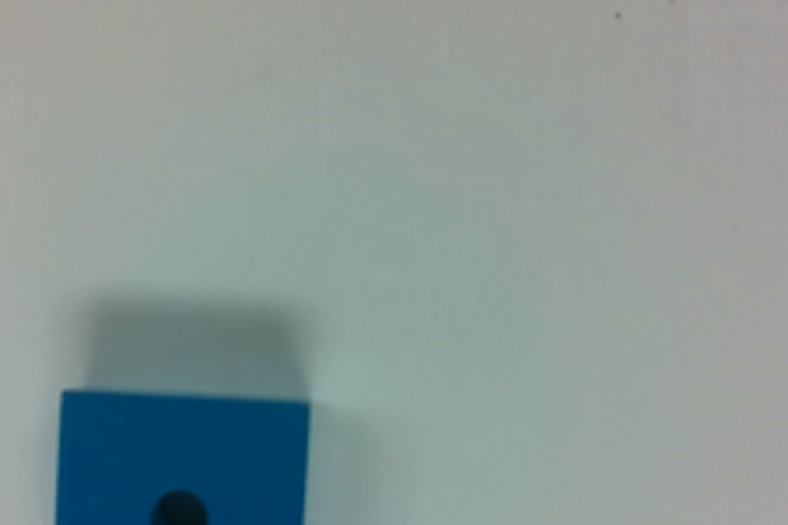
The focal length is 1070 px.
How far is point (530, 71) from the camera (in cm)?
33.4
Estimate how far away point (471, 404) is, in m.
0.33
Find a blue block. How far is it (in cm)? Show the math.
Location: (131, 449)
Edges: (56, 510), (301, 521)
Size in pixels = sqrt((301 - 56)**2 + (521 - 510)**2) = 245 px
Actual size ~ 6.8 cm
Distance = focal length * actual size / size in pixels = 1070 * 6.8 / 245 = 29.7 cm
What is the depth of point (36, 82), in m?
0.33
